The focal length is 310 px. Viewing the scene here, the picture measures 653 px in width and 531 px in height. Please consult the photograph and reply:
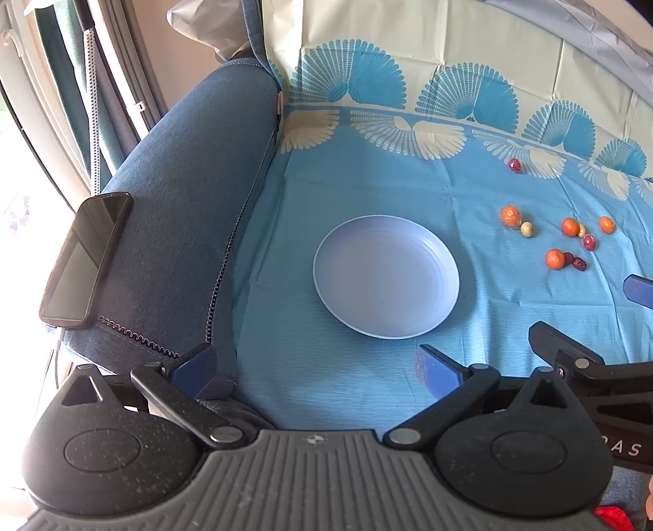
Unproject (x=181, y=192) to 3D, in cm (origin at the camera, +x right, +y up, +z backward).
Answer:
(-16.3, 9.6, -32.8)

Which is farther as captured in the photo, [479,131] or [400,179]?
[479,131]

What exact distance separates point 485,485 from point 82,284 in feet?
1.05

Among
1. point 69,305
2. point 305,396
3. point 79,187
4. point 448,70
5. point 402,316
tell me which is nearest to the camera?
point 69,305

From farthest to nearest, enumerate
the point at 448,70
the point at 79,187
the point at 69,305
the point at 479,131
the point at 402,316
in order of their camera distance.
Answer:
1. the point at 79,187
2. the point at 479,131
3. the point at 448,70
4. the point at 402,316
5. the point at 69,305

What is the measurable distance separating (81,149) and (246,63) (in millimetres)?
562

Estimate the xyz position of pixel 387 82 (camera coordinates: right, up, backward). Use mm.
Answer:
(154, 425, -571)

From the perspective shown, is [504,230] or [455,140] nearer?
[504,230]

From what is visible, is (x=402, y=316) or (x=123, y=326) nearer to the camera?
(x=123, y=326)

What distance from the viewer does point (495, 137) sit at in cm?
60.2

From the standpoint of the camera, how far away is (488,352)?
336 mm

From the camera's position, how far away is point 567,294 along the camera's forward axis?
0.38 m

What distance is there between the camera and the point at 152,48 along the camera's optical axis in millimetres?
669

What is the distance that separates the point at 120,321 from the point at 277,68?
0.60 meters

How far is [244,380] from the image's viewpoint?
330 mm

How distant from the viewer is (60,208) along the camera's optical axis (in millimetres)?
759

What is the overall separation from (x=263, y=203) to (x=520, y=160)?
0.59 meters

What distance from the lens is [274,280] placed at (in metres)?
0.41

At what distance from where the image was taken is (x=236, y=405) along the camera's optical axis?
311mm

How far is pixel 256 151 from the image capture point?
49.6 centimetres

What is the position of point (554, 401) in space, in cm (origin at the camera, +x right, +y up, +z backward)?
(7.4, -4.0, -6.7)

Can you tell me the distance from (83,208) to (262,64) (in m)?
0.51

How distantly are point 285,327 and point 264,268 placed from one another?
0.09 metres
